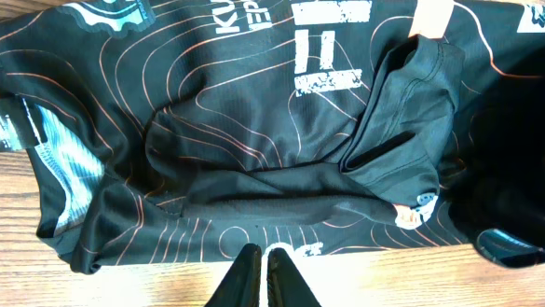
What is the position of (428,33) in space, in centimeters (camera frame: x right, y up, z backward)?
(10.0, 7.7, -19.4)

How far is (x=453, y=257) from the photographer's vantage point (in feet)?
1.04

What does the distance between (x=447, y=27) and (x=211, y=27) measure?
0.493ft

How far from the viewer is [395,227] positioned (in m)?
0.26

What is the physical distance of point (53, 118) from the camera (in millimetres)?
169

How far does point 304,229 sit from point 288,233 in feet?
0.05

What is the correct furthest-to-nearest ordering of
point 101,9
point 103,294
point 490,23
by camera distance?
point 103,294
point 490,23
point 101,9

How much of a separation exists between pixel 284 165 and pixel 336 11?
3.91 inches

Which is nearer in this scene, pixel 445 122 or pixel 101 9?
pixel 101 9

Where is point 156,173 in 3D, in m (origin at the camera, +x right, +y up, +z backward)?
(-0.070, -0.012, -0.181)

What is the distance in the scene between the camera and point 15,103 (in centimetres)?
15.7

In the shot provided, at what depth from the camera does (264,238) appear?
0.25 m

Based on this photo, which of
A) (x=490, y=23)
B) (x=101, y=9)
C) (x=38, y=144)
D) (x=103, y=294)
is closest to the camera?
(x=101, y=9)

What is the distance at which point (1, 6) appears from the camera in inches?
5.75

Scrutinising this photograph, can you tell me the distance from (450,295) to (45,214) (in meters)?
0.41

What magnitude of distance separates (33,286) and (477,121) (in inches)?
14.37

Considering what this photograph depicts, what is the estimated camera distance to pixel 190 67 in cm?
16.7

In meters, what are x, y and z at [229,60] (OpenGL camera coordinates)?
(-0.023, 0.050, -0.161)

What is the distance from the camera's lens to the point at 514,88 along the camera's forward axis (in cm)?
22.7

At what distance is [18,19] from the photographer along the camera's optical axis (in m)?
0.14

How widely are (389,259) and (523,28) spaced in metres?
0.22

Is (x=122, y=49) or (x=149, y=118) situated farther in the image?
(x=149, y=118)

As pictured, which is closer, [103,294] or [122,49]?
[122,49]
